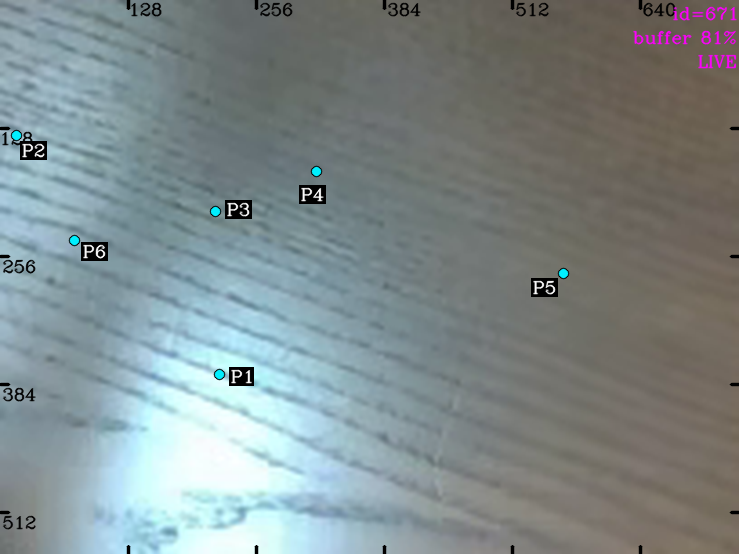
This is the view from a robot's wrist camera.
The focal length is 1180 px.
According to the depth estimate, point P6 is 28.0cm from the camera.
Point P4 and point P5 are 6.5cm apart.
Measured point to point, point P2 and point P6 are 2.9cm apart.
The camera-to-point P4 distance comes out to 27.5cm.
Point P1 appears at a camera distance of 29.9cm.
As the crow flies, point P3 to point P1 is 4.5cm.
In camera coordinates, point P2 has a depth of 26.7cm.
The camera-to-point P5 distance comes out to 29.1cm.
